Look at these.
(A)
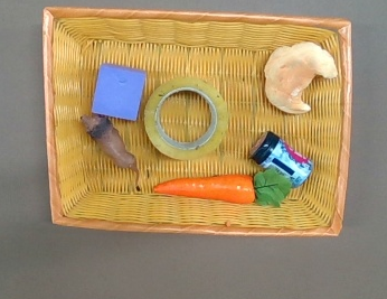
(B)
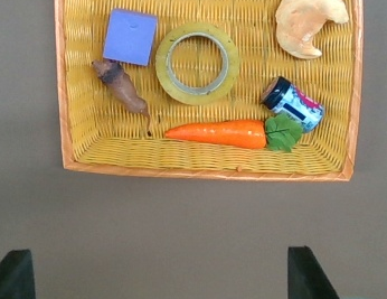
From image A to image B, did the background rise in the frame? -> yes
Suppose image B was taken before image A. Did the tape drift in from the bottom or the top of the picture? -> the top
